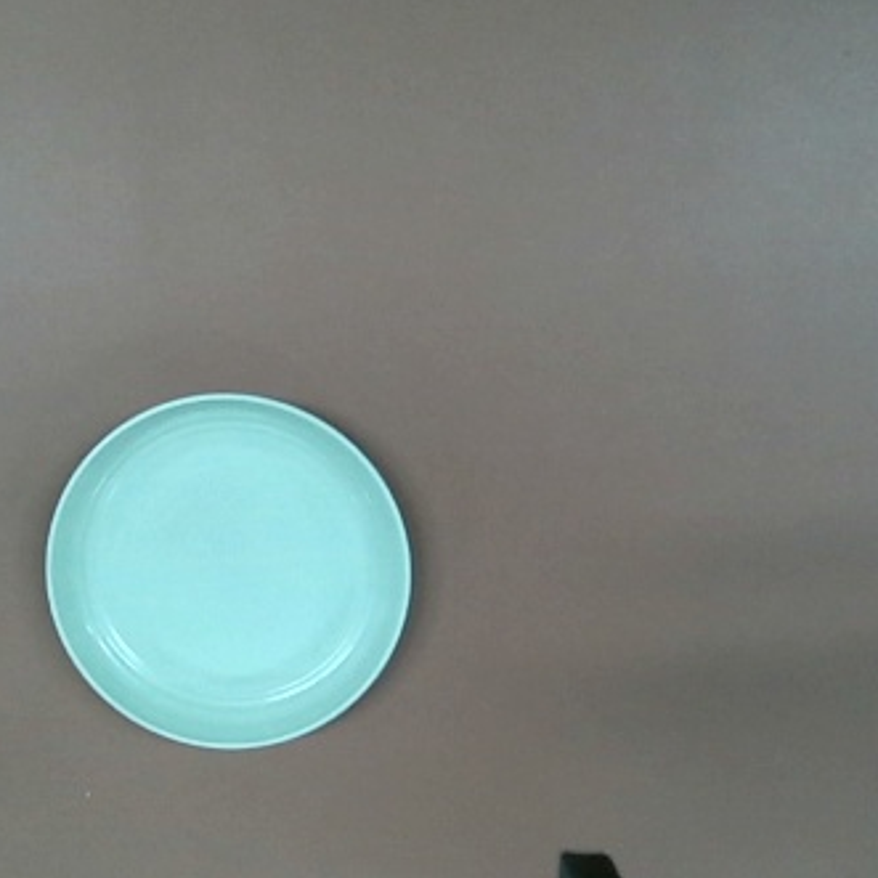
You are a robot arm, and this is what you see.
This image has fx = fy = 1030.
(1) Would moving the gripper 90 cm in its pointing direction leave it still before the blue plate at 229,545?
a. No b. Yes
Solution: a
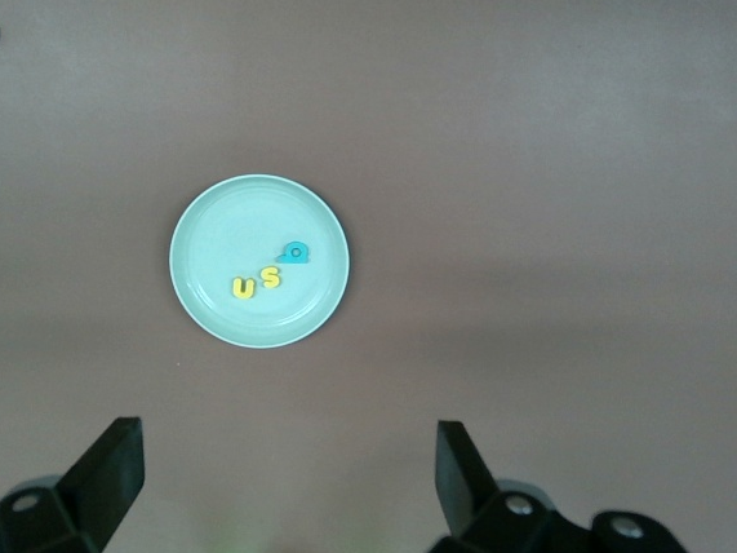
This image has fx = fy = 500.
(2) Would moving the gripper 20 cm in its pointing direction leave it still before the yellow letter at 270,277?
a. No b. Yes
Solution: b
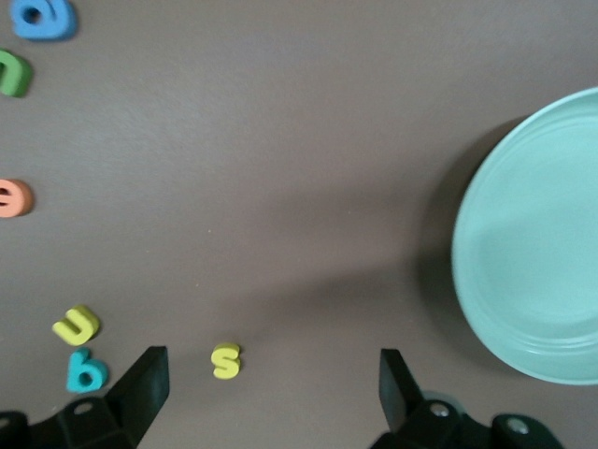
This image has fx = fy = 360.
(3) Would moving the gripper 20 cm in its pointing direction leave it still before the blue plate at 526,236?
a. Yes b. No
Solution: b
